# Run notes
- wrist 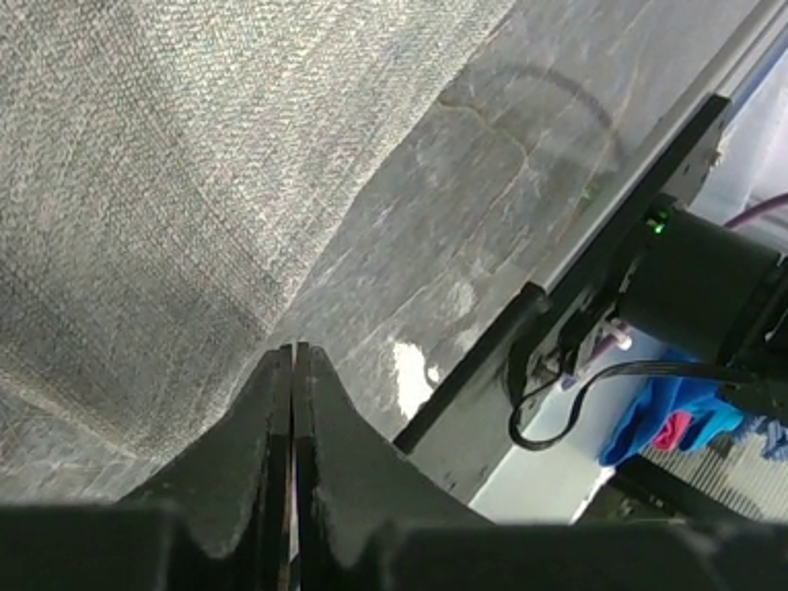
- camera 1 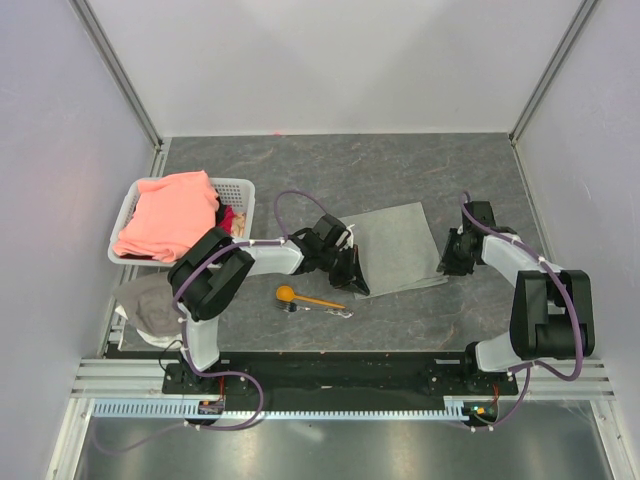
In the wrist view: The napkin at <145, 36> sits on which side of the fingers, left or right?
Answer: Left
